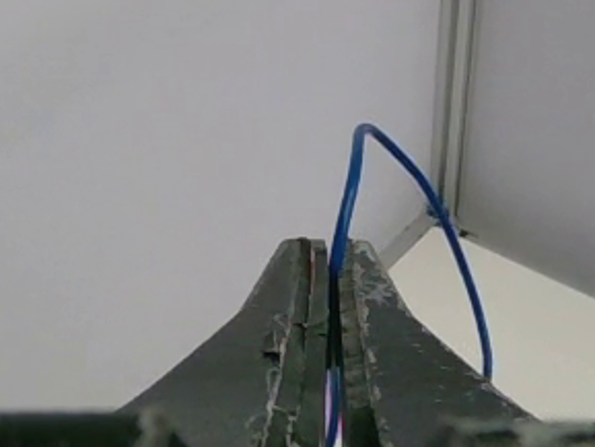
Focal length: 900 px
pixel x=225, y=445 vs pixel x=167, y=112 closest: pixel x=225, y=445
less depth (pixel x=159, y=174 vs pixel x=501, y=27): pixel x=159, y=174
direct distance pixel x=159, y=174–pixel x=204, y=42: 10 centimetres
lens-to-pixel x=112, y=297 distance: 64 centimetres
distance from pixel x=400, y=60 to pixel x=112, y=297: 35 centimetres
camera proximity pixel x=400, y=60 vs pixel x=204, y=42: pixel x=204, y=42
Euclidean distance pixel x=225, y=445 to pixel x=501, y=27: 82 centimetres
